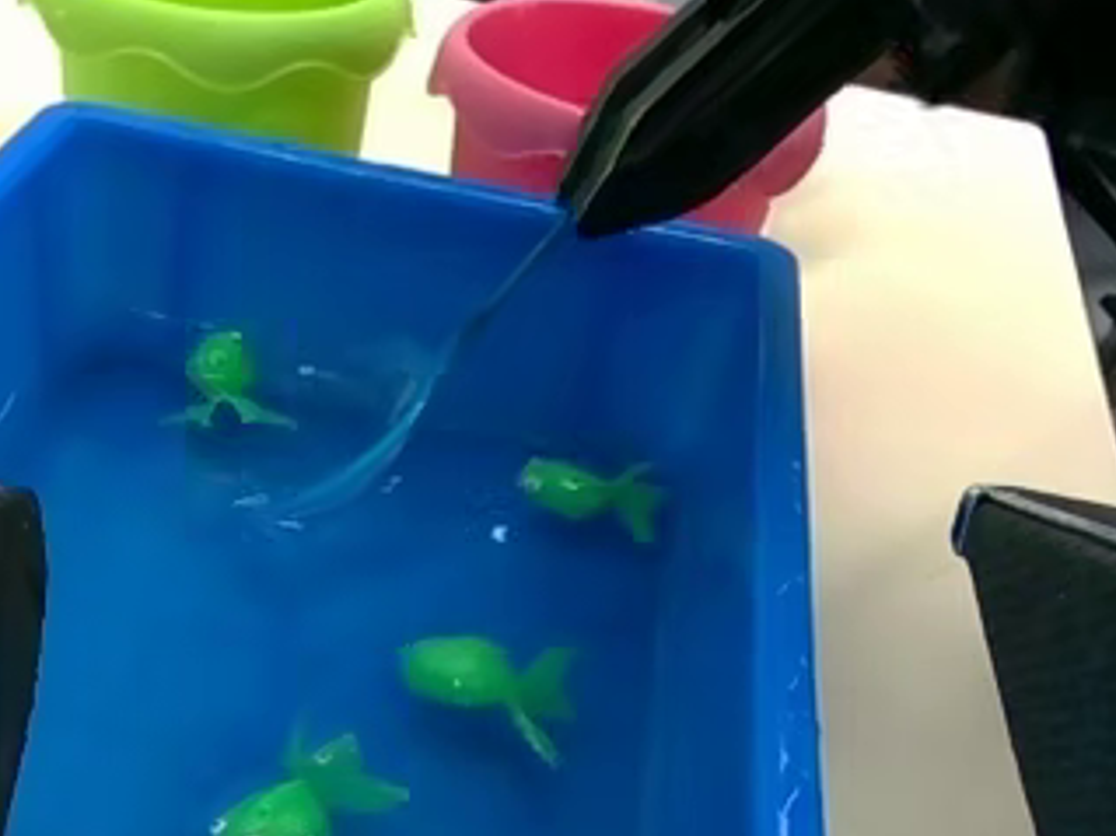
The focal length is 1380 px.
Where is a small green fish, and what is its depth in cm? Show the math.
Pixel: (568, 491)
Edge pixels: (530, 465), (656, 509)
Apparent size = √((656 - 530)² + (509 - 465)²) = 133 px
Real size ≈ 3.3 cm
Depth = focal length × real size / apparent size = 1380 × 3.3 / 133 = 34.2 cm
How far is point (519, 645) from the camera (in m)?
0.31
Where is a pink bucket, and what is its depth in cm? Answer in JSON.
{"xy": [530, 40], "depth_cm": 42.3}
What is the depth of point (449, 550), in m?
0.33
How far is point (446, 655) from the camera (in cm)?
29.2
